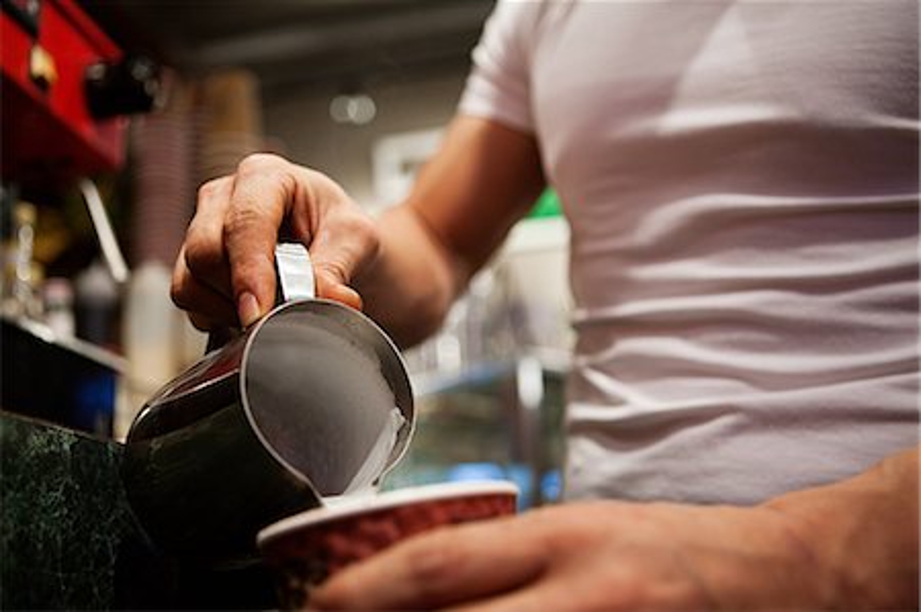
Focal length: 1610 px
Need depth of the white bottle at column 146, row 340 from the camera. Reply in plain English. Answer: The depth of the white bottle at column 146, row 340 is 1.570 meters.
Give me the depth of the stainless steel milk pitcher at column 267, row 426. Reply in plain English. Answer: The z-distance from the camera to the stainless steel milk pitcher at column 267, row 426 is 0.586 meters.
